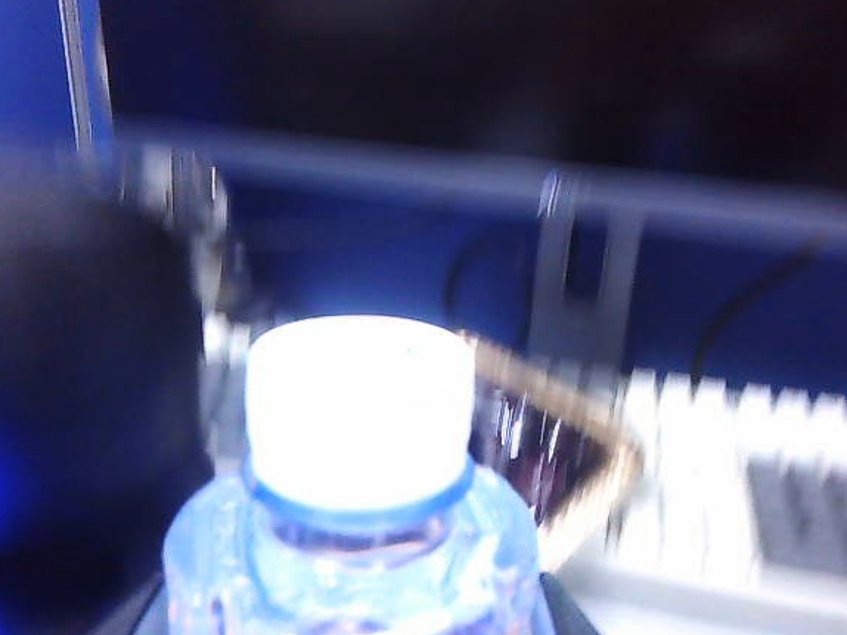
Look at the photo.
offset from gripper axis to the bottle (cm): 0.3 to the right / 1.7 up
